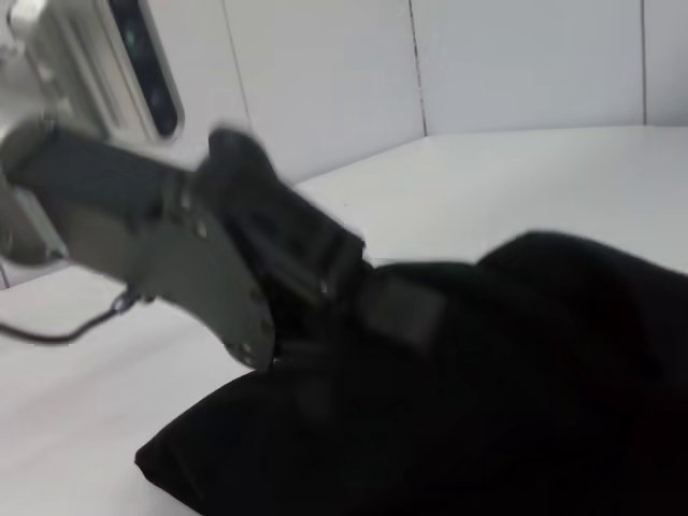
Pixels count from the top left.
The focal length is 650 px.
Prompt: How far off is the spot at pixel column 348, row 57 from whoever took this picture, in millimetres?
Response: approx. 1104 mm

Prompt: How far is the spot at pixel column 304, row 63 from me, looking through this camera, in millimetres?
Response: approx. 1038 mm

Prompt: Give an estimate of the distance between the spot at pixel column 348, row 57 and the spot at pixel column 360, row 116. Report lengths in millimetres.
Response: approx. 101 mm

